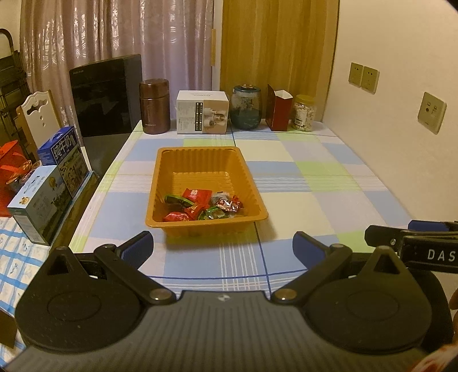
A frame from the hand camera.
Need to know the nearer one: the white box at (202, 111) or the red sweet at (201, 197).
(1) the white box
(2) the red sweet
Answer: (2) the red sweet
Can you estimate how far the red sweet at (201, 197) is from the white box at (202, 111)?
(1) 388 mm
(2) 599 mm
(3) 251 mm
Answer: (1) 388 mm
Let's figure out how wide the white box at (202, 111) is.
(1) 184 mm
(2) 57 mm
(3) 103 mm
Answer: (1) 184 mm
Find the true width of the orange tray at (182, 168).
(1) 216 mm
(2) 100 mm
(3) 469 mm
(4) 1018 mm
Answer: (1) 216 mm
